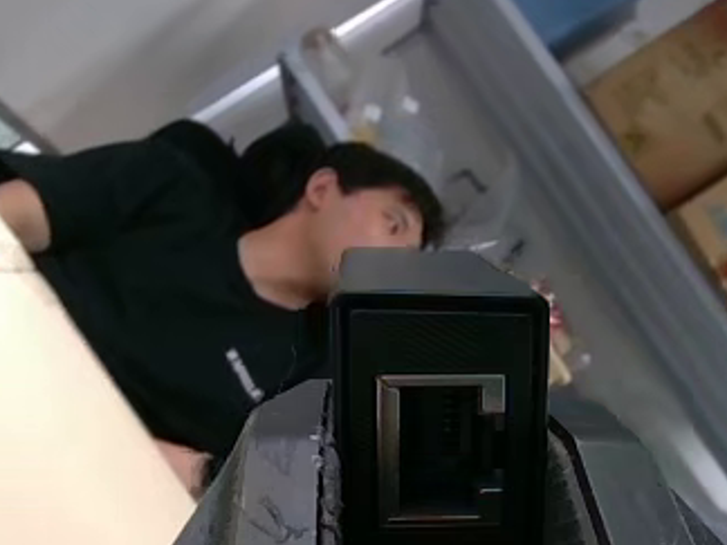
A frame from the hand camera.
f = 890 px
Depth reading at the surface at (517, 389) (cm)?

8.2cm

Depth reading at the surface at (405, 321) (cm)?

8.3cm

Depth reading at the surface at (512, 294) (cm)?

8.3cm

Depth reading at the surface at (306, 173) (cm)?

114.7cm

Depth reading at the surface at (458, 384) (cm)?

8.2cm

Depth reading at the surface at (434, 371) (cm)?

8.3cm

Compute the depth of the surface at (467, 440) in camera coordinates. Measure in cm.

8.3cm

